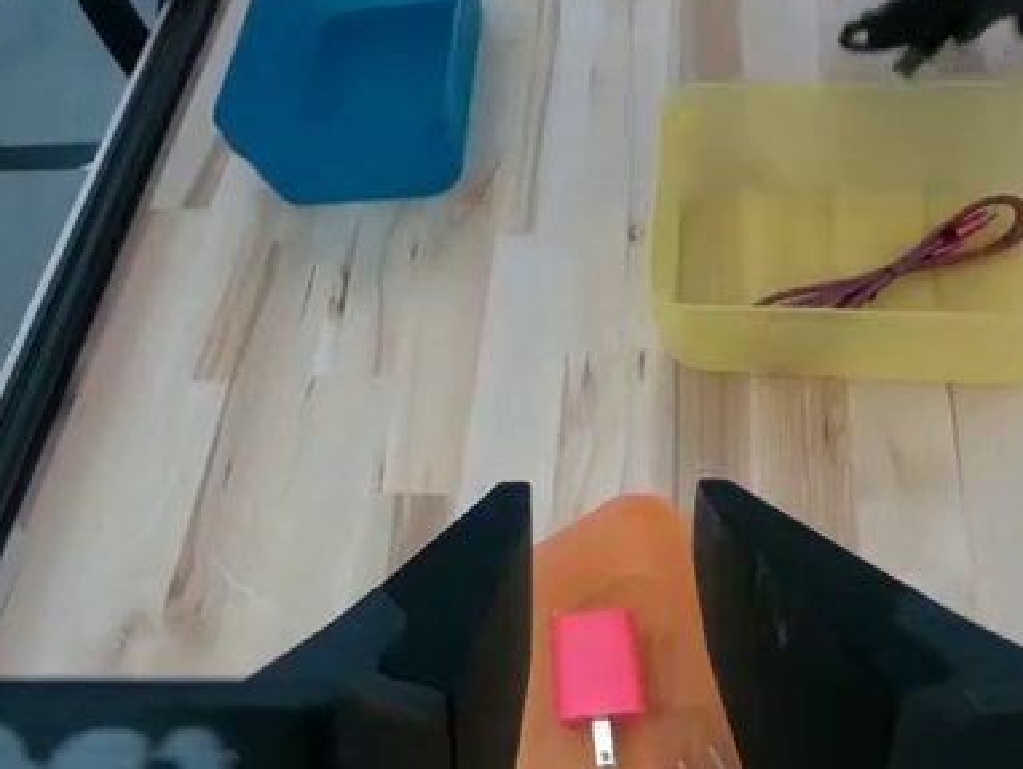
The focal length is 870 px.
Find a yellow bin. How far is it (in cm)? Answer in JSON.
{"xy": [812, 172], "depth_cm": 44.3}
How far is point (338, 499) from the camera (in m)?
0.411
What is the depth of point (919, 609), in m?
0.071
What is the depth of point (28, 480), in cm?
44.1
